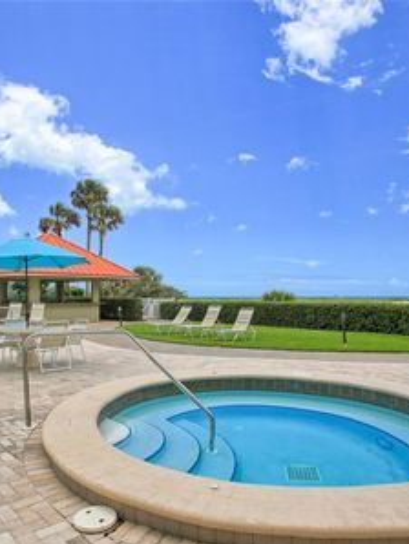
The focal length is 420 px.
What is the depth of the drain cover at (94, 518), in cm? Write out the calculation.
Endpoints: (70, 519), (118, 519)
Actual size ≈ 32.4 cm
Size in the image = 118 - 70 = 48 px
Depth = focal length * actual size / size in the image = 420 * 32.4 / 48 = 283.5 cm
